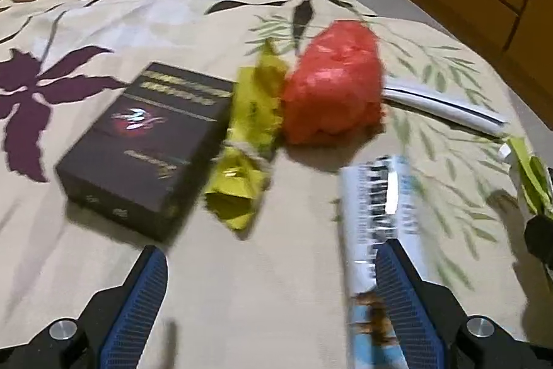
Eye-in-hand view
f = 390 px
[request] Determine whether the yellow wrapper seen at (238, 181) is narrower than 0.5 in. True or false?
[reply] false
[request] checking depth order, the red bag or the dark box nearer the camera?
[reply] It looks like the dark box is nearer.
